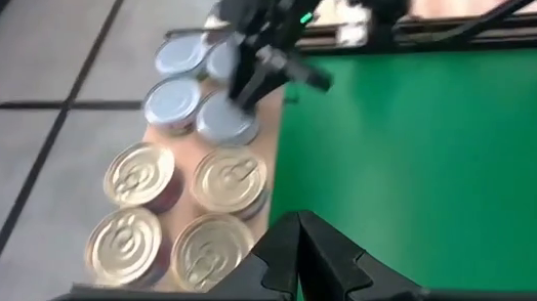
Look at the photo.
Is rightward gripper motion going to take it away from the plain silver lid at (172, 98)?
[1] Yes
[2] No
1
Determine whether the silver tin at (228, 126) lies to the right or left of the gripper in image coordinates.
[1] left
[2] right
1
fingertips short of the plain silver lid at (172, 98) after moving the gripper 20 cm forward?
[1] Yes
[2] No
1
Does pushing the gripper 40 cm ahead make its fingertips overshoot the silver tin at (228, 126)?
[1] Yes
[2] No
1
